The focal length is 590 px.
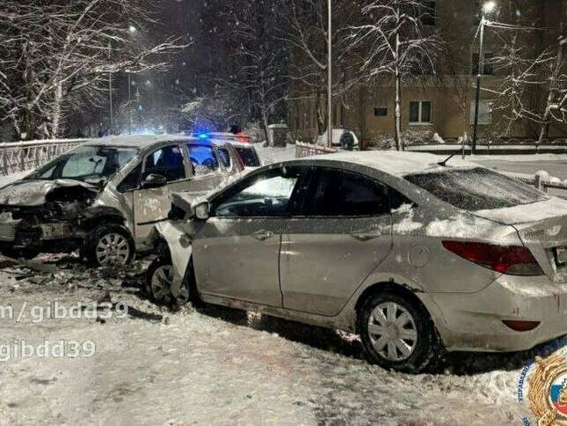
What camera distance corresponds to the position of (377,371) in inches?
175

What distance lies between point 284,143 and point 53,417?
40706 mm

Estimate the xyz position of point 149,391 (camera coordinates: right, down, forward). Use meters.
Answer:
(-0.92, 1.23, 4.07)

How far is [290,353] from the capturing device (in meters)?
4.85

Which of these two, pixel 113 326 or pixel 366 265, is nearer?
pixel 366 265

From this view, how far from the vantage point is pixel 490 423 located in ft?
12.1

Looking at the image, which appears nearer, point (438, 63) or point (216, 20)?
point (438, 63)

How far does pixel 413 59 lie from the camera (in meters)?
32.5

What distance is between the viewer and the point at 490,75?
38592 millimetres

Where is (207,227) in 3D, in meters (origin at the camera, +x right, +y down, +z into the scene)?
(-0.71, 0.14, 5.53)

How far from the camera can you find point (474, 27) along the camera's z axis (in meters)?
37.7

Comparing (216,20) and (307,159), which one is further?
(216,20)

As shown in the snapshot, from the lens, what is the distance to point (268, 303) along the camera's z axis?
5.10 m

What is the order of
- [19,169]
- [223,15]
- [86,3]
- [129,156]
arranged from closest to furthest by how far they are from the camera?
[129,156]
[19,169]
[86,3]
[223,15]

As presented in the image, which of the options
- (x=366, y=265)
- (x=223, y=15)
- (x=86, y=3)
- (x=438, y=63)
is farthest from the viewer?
(x=223, y=15)

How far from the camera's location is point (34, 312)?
19.0ft

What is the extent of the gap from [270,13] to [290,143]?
10.3 metres

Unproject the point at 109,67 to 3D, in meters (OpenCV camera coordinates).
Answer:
(-8.79, -7.34, 29.71)

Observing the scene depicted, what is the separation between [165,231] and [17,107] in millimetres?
25564

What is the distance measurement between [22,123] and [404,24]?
21.3 m

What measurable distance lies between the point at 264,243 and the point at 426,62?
104 feet

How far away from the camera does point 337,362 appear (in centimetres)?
468

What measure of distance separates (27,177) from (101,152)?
1.07 m
